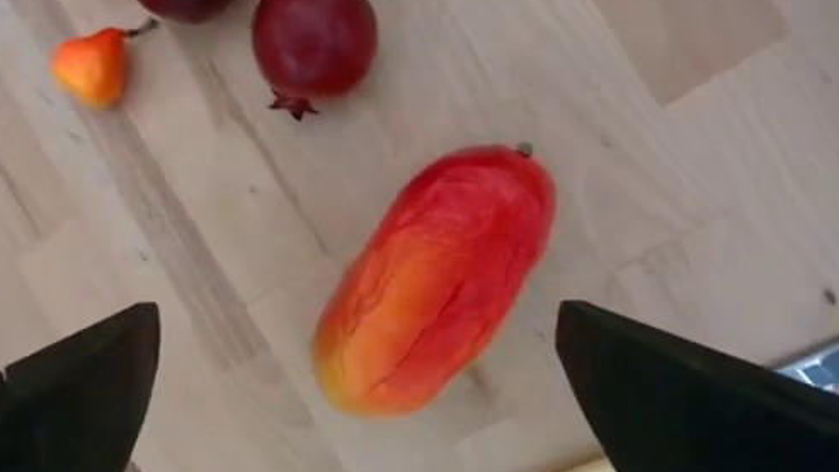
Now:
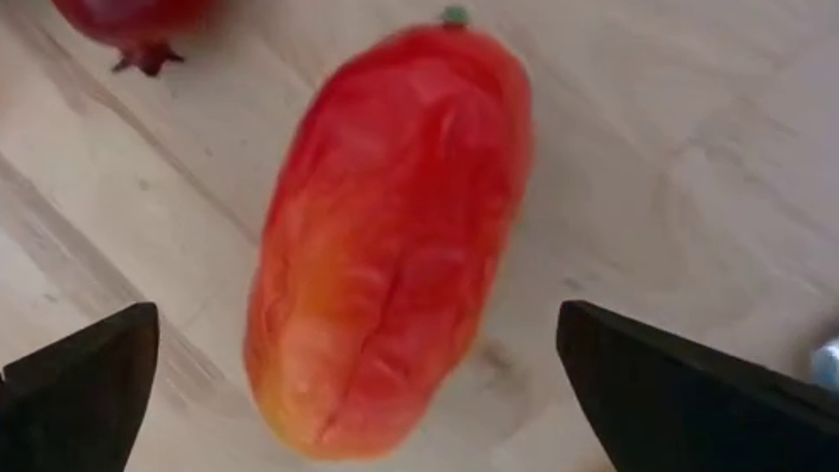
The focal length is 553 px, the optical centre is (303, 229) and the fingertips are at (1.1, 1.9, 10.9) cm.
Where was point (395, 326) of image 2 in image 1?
[445, 324]
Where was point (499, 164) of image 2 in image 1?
[532, 243]
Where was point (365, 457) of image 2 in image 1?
[392, 414]
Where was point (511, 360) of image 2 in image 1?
[486, 378]
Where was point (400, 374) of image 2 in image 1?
[440, 357]
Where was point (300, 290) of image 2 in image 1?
[387, 289]
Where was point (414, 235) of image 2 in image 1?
[474, 272]
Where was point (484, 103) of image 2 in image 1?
[533, 206]
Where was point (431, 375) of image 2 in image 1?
[456, 363]
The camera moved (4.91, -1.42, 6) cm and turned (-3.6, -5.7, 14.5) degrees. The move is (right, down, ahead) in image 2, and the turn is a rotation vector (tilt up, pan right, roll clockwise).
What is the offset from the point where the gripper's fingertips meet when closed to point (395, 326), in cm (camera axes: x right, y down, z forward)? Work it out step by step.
Same point in image 1: (445, 324)
Lens distortion: small
Corrected for the turn = (445, 324) rotated by (3.6, 5.7, -14.5) degrees = (519, 245)
Disparity in x = 519 - 395 = 124 px
Pixels from centre = 519 - 303 = 216 px
Depth = (focal length * move right - pixels from centre * move ahead) / disparity = (553 * 4.91 - 216 * 6) / 124 = (2715.23 - 1296) / 124 = 1419.23 / 124 = 11.4 cm
Right of the camera = (x - centre x) * depth / focal length = (395 - 303) * 11.4 / 553 = 1.9 cm
Down from the camera = (y - centre y) * depth / focal length = (326 - 229) * 11.4 / 553 = 2.0 cm
From the fingertips = (right, down, depth) - fingertips = (1.9, 2.0, 11.4) - (1.1, 1.9, 10.9) = (0.8, 0.1, 0.5) cm
If I closed now, would that point be between the fingertips? yes
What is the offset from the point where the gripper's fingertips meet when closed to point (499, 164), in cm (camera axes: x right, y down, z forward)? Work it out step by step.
Same point in image 1: (532, 243)
Lens distortion: small
Corrected for the turn = (532, 243) rotated by (3.6, 5.7, -14.5) degrees = (591, 140)
Disparity in x = 591 - 499 = 92 px
Pixels from centre = 591 - 303 = 288 px
Depth = (focal length * move right - pixels from centre * move ahead) / disparity = (553 * 4.91 - 288 * 6) / 92 = (2715.23 - 1728) / 92 = 987.23 / 92 = 10.7 cm
Right of the camera = (x - centre x) * depth / focal length = (499 - 303) * 10.7 / 553 = 3.8 cm
Down from the camera = (y - centre y) * depth / focal length = (164 - 229) * 10.7 / 553 = -1.3 cm
From the fingertips = (right, down, depth) - fingertips = (3.8, -1.3, 10.7) - (1.1, 1.9, 10.9) = (2.7, -3.2, -0.2) cm
If I closed now, would that point be between the fingertips? no
